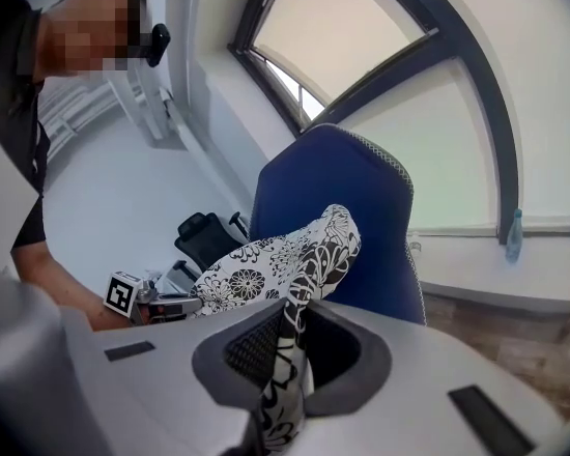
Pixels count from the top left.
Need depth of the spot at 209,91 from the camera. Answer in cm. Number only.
77.0
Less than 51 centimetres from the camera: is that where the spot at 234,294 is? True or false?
True.
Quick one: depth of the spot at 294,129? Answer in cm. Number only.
87.1
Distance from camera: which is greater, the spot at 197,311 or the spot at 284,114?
spot at 284,114
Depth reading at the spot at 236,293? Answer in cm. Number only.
30.6
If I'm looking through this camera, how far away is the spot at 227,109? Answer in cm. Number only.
77.8
